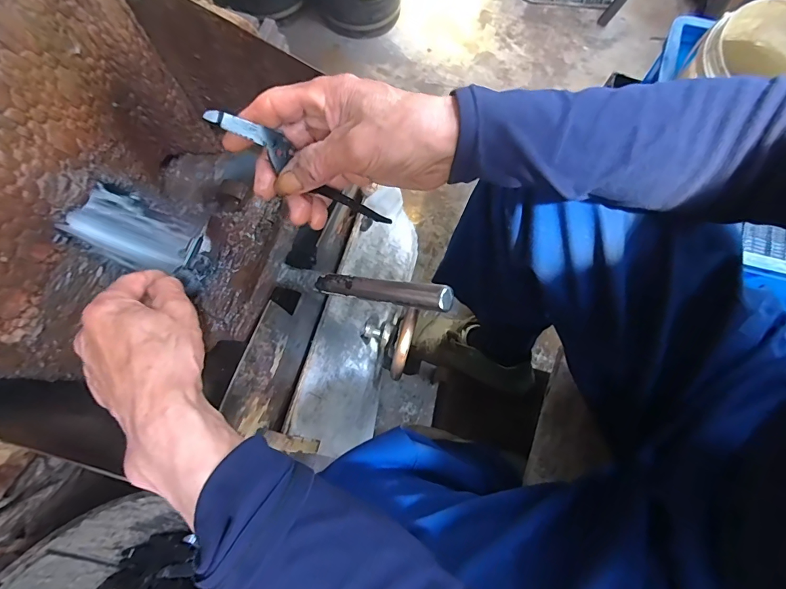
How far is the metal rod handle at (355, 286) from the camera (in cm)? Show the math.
Opposite edges: (278, 275), (454, 301)
Real size ≈ 14.9 cm
Size in pixels = √((454 - 278)² + (301 - 275)²) = 178 px
Focal length ≈ 390 px
Distance from the camera = focal length · real size / size in pixels = 390 · 14.9 / 178 = 32.6 cm
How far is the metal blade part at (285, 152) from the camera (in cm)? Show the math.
Opposite edges: (227, 113), (376, 222)
Real size ≈ 13.6 cm
Size in pixels = √((376 - 227)² + (222 - 113)²) = 185 px
Distance from the camera = focal length · real size / size in pixels = 390 · 13.6 / 185 = 28.7 cm
